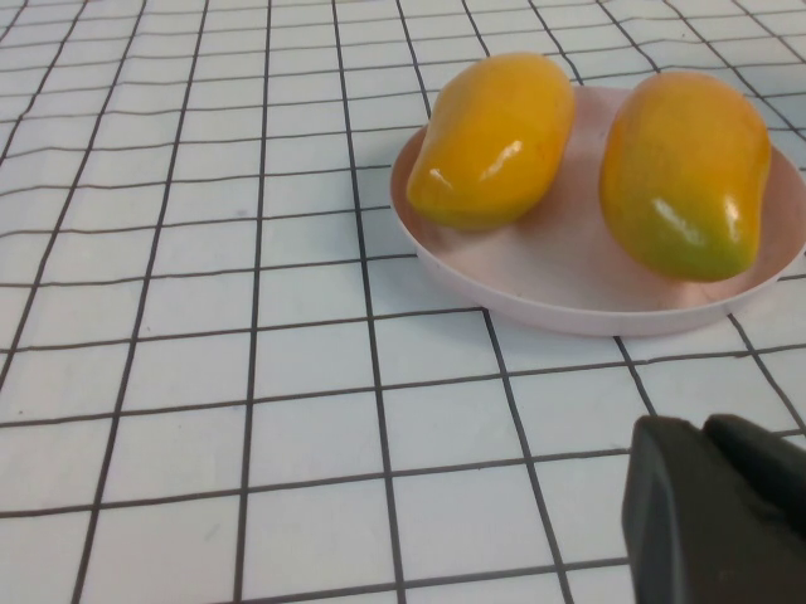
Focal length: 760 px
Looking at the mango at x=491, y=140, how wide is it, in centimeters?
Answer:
6.0 cm
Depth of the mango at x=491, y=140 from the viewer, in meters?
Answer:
0.317 m
